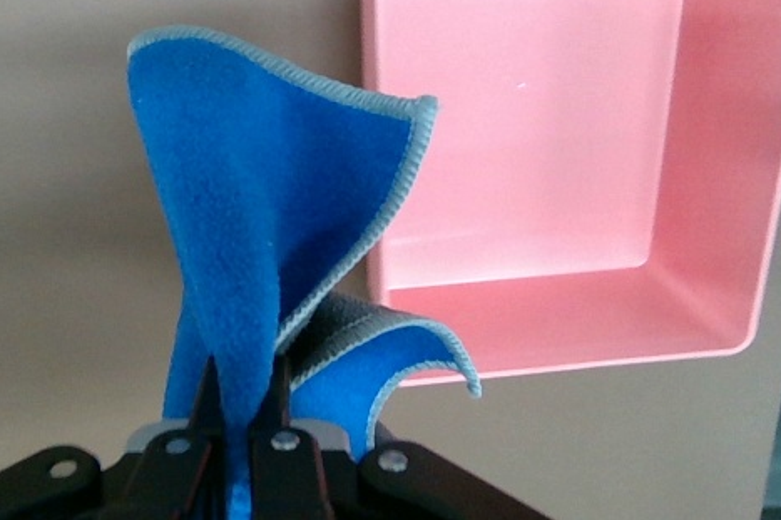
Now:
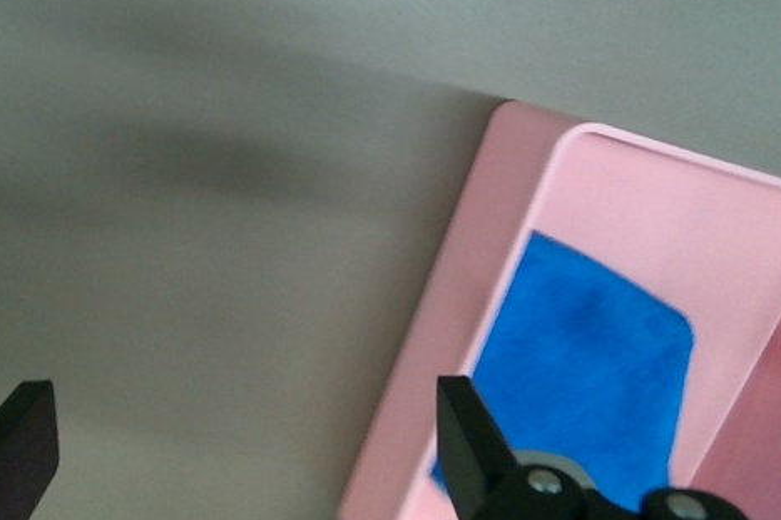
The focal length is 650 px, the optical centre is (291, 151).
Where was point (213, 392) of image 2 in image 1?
hidden
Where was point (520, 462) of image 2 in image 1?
on the gripper
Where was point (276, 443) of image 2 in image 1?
hidden
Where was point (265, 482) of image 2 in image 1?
hidden
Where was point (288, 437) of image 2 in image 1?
hidden
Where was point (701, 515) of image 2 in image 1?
on the gripper
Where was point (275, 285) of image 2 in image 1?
hidden
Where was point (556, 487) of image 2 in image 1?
on the gripper
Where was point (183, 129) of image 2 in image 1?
out of view
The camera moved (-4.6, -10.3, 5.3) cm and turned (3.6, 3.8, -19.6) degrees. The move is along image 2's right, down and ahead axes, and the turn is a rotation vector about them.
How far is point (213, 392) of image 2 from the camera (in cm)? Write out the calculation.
In image 1: hidden, so can't triangulate
Depth by eye ≈ 41.0 cm
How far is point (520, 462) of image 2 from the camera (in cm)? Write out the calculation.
In image 1: it moves with the camera, so can't triangulate
Depth by eye ≈ 11.4 cm
